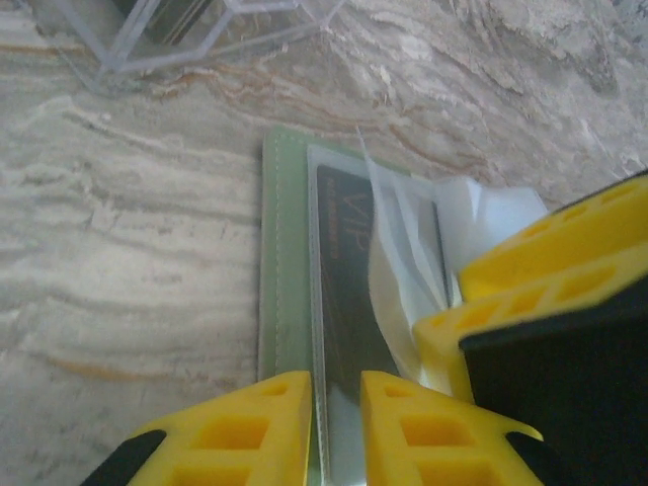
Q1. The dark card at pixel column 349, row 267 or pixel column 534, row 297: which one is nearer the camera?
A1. Pixel column 534, row 297, I think.

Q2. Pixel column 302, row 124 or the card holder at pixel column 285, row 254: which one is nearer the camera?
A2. The card holder at pixel column 285, row 254, I think.

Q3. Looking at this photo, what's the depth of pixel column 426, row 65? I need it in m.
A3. Looks like 0.192 meters.

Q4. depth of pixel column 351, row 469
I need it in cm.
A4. 9.7 centimeters or so.

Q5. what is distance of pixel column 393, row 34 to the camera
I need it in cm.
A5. 18.5 centimeters.

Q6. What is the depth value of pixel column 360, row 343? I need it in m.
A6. Somewhere near 0.111 meters.

